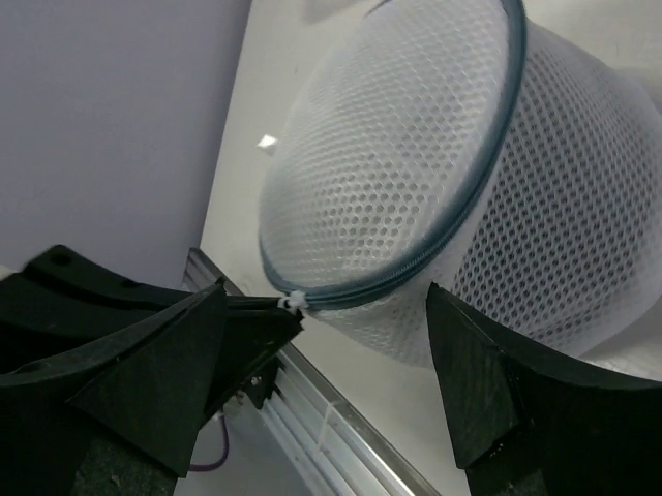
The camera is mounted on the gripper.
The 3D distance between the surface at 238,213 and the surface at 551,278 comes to 524 millimeters.
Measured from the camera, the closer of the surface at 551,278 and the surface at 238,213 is the surface at 551,278.
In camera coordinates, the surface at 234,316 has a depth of 164 millimeters.
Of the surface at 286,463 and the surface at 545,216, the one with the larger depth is the surface at 286,463.
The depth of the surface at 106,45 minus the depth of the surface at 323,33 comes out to 135 millimeters.
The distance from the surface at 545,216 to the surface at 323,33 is 418 millimeters.
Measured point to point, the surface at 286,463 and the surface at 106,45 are 639 millimeters apart.
